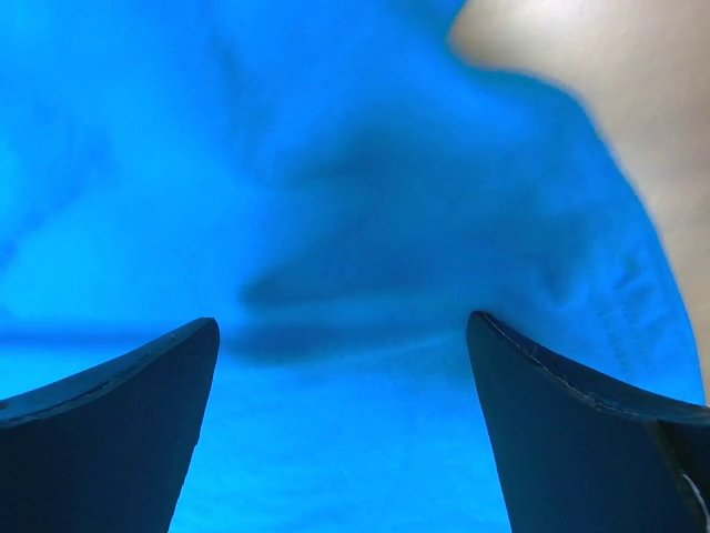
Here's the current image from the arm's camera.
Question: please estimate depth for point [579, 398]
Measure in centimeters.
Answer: 7.8 cm

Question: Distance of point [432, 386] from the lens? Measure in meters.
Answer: 0.163 m

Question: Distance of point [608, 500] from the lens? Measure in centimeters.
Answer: 6.8 cm

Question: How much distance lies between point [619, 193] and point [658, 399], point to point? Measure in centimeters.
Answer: 6.9 cm

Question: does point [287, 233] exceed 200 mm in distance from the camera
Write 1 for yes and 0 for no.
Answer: 0

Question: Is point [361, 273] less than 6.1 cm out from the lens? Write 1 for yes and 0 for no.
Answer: 0

